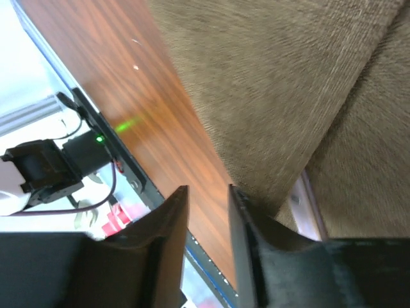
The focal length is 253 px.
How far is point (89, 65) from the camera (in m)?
0.303
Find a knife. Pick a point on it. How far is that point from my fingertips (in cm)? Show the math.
Where the fingertips would meet: at (207, 188), depth ≈ 14.9 cm
Knife: at (306, 205), depth ≈ 12.4 cm
Forward = object depth − fingertip depth = 12.4 − 14.9 = -2.5 cm
Right of the fingertips ≈ 4.9 cm
Down from the fingertips ≈ 0.5 cm
Distance = √(forward² + right² + down²) = √((-2.5)² + 4.9² + 0.5²) = 5.5 cm
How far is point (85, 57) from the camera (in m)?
0.297
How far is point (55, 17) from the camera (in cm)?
30.2
